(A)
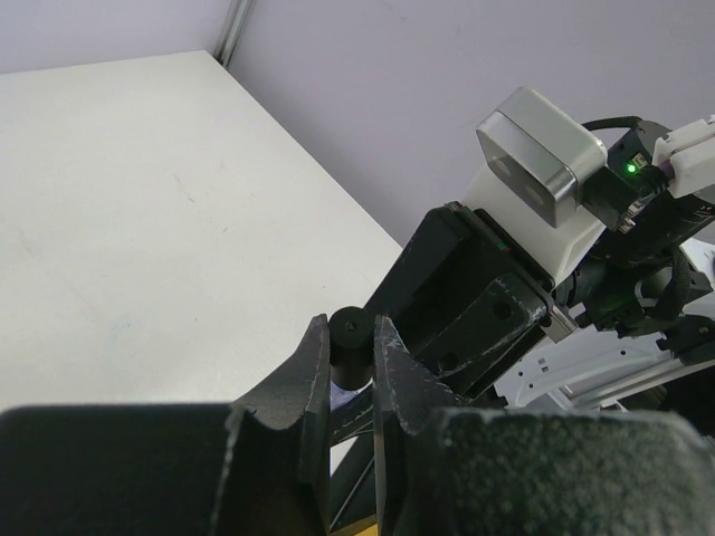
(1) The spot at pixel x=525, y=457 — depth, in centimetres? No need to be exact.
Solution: The estimated depth of the spot at pixel x=525, y=457 from the camera is 3 cm.
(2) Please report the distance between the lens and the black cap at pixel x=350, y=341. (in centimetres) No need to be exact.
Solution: Along the camera's viewing axis, the black cap at pixel x=350, y=341 is 13 cm out.
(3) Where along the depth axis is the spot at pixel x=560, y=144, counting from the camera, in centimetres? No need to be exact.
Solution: The spot at pixel x=560, y=144 has a depth from the camera of 15 cm.
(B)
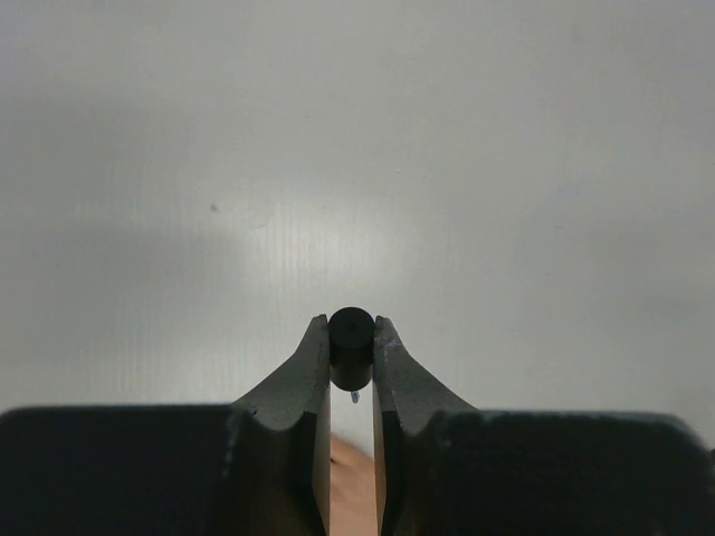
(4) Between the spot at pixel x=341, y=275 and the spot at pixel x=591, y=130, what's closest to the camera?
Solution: The nearer to the camera, of the spot at pixel x=341, y=275 and the spot at pixel x=591, y=130, is the spot at pixel x=341, y=275.
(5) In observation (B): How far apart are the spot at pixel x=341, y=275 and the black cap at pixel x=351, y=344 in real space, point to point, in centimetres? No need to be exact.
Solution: The direct distance between the spot at pixel x=341, y=275 and the black cap at pixel x=351, y=344 works out to 20 cm.
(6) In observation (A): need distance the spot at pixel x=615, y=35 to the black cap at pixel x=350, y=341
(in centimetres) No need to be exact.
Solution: The distance from the spot at pixel x=615, y=35 to the black cap at pixel x=350, y=341 is 67 cm.
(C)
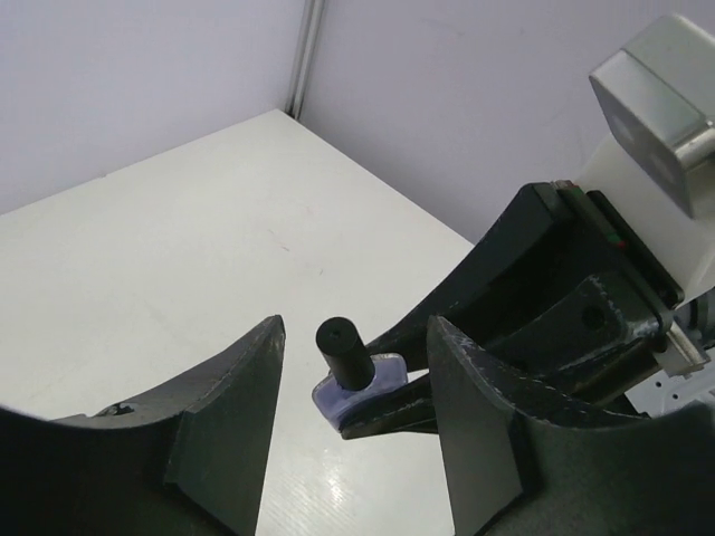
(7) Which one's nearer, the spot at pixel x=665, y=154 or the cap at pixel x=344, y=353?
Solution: Of the spot at pixel x=665, y=154 and the cap at pixel x=344, y=353, the shallower in depth is the spot at pixel x=665, y=154.
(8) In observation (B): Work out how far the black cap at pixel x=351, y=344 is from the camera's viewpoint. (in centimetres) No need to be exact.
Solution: Along the camera's viewing axis, the black cap at pixel x=351, y=344 is 13 cm out.
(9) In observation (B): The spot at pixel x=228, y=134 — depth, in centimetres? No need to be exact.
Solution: The spot at pixel x=228, y=134 lies at roughly 28 cm from the camera.
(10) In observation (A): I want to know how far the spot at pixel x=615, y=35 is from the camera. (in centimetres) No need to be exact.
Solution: From the look of it, the spot at pixel x=615, y=35 is 59 cm from the camera.
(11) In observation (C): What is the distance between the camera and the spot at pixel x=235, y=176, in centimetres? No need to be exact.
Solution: The image puts the spot at pixel x=235, y=176 at a depth of 76 cm.
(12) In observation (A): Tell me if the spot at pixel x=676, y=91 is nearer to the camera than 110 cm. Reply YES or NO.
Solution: YES.
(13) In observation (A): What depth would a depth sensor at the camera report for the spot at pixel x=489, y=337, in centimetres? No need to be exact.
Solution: Looking through the camera, the spot at pixel x=489, y=337 is about 18 cm away.
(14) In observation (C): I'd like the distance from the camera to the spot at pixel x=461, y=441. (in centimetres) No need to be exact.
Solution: The estimated depth of the spot at pixel x=461, y=441 from the camera is 10 cm.
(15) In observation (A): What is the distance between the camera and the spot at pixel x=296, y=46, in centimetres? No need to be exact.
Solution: In camera coordinates, the spot at pixel x=296, y=46 has a depth of 83 cm.
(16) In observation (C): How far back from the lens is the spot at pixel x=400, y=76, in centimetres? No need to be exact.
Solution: In camera coordinates, the spot at pixel x=400, y=76 has a depth of 79 cm.
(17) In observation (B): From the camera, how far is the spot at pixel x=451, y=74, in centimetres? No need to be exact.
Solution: Measured from the camera, the spot at pixel x=451, y=74 is 34 cm away.
